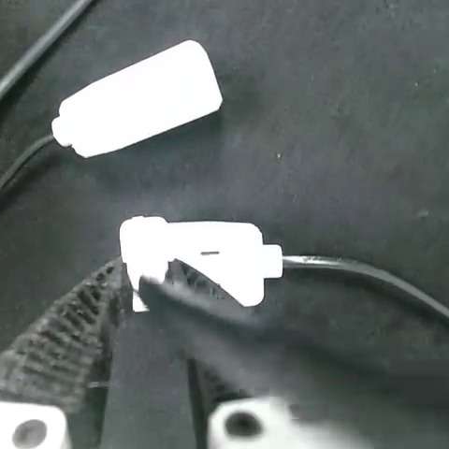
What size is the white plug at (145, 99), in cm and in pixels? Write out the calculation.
Actual size ≈ 5.7 cm
Edges: (54, 137), (213, 71)
Size in pixels = √((213 − 54)² + (137 − 71)²) = 172 px
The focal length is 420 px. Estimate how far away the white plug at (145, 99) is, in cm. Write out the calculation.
Depth = focal length × actual size / size in pixels = 420 × 5.7 / 172 = 13.9 cm
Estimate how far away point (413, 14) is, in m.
0.15
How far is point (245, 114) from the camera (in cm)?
15.4
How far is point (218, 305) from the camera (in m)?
0.11
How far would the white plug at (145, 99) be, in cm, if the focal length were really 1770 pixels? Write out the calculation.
Depth = focal length × actual size / size in pixels = 1770 × 5.7 / 172 = 58.7 cm
